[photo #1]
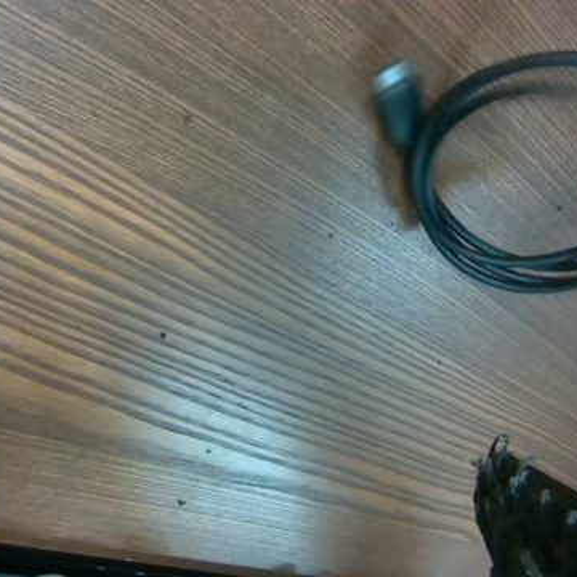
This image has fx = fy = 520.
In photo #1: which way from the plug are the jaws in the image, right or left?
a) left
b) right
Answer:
a
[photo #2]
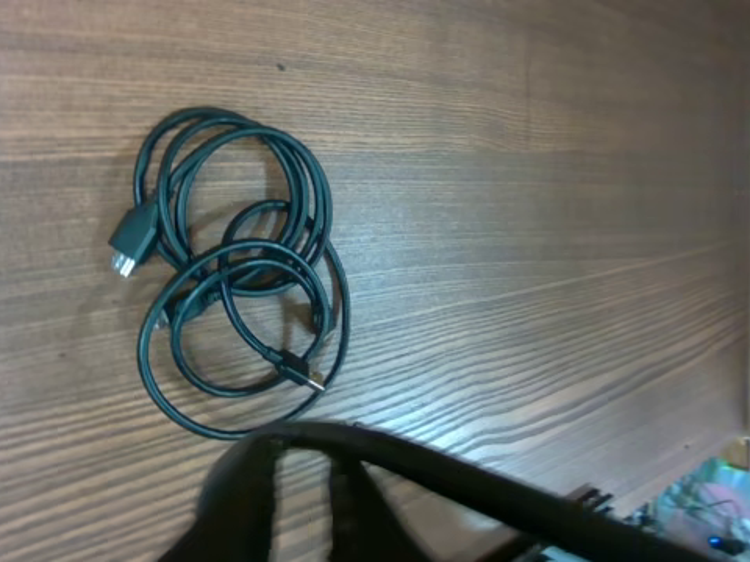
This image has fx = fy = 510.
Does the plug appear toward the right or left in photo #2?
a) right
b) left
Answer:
b
